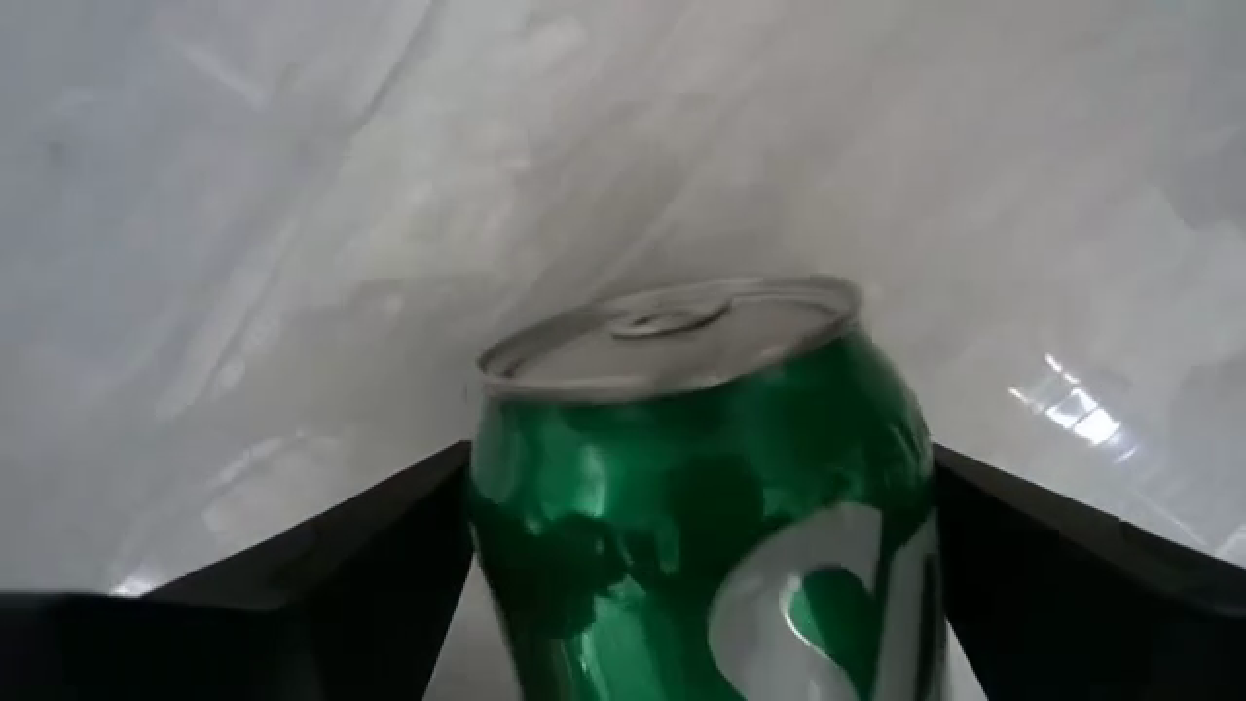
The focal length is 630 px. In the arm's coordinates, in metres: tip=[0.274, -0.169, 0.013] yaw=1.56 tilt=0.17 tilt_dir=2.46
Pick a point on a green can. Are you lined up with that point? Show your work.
Green can: pixel (711, 509)
Spot straight below the gripper: (687, 466)
Error right in the image ~ -0.004 m
Error up in the image ~ 0.010 m (as if seen from straight overhead; perspective puts the point's pixel below the landing spot)
Image right, in the arm's axes = (cos(yaw), sin(yaw)) = (cos(1.56), sin(1.56)) = (0.011, 1.000)
Image up, in the arm's axes = (-sin(yaw), cos(yaw)) = (-1.000, 0.011)
Move = error right * image right + error up * image up = -0.004 * (0.011, 1.000) + 0.010 * (-1.000, 0.011) = (-0.010, -0.004) m
Goal = tip + move = (0.274, -0.169) + (-0.010, -0.004) = (0.264, -0.173) m
Length of the move = sqrt((-0.010)**2 + (-0.004)**2) = 0.011 m
Lined up (within 0.02 m)? 0.011 < 0.02, so yes
